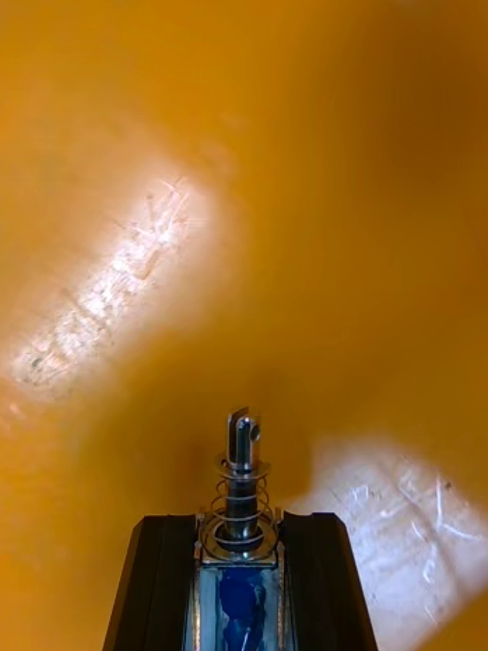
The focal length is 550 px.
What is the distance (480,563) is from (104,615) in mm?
83

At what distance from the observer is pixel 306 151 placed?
0.10 meters

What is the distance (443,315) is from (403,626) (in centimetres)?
7.1

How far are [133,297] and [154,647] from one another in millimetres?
58

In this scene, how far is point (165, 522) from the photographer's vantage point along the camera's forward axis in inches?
3.94

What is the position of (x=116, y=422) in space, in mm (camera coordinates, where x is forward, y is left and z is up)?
(114, 26, -19)

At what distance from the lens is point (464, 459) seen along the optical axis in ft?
0.38

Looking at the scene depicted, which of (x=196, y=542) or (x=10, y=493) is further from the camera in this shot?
(x=10, y=493)

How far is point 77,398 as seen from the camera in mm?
113

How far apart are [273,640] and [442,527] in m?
0.05

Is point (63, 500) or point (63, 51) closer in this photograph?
point (63, 51)

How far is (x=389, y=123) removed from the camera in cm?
9.8

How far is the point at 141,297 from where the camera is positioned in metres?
0.11

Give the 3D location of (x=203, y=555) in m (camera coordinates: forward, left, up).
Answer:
(0.096, 0.007, -0.038)

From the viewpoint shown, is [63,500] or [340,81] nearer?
[340,81]

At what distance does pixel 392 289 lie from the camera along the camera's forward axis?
0.11m

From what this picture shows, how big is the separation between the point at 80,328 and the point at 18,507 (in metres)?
0.04

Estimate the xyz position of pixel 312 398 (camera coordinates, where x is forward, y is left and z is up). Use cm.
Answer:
(11.3, -1.4, -1.4)

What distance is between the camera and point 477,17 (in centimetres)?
9.3

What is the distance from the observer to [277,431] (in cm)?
11.5

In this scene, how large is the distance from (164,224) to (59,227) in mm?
20
